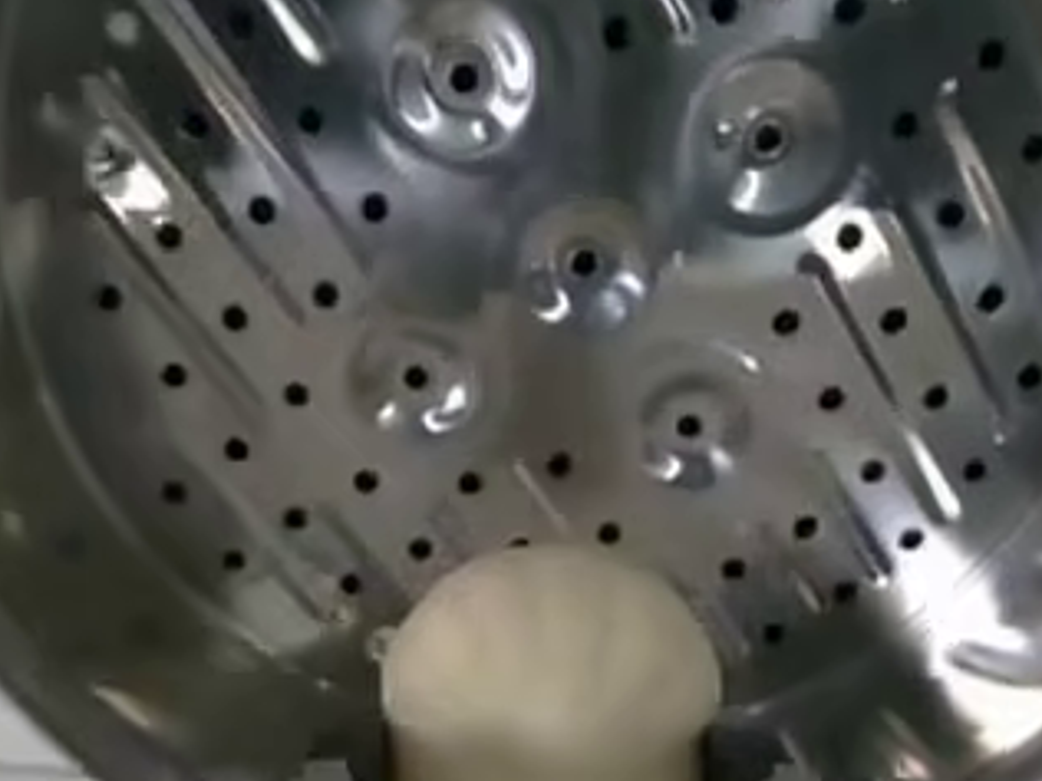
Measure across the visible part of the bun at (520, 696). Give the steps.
True span ≈ 7.3 cm
Edge pixels: (380, 696), (720, 696)
Apparent span = 720 - 380 = 340 px
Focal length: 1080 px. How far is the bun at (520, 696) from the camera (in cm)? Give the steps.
Depth = focal length × true span / apparent span = 1080 × 7.3 / 340 = 23.2 cm
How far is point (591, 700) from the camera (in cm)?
22.4
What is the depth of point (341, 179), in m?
0.259
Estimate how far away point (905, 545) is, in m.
0.298
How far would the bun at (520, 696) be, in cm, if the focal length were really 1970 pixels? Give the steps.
Depth = focal length × true span / apparent span = 1970 × 7.3 / 340 = 42.3 cm
